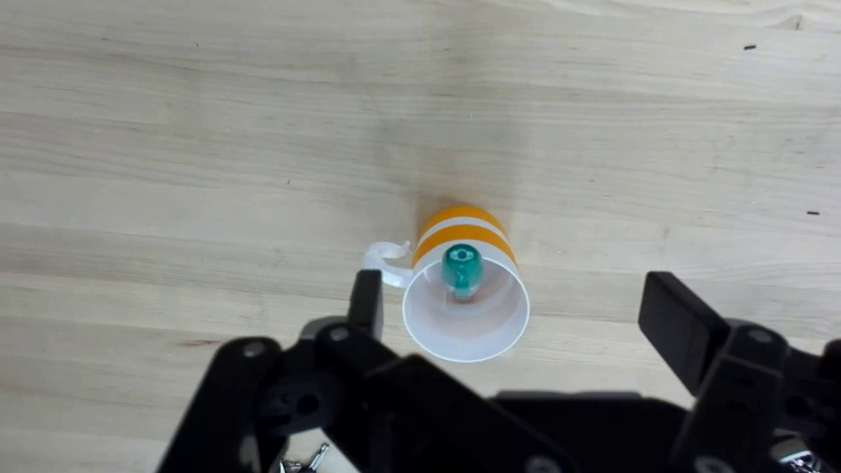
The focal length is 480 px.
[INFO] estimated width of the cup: 7 cm.
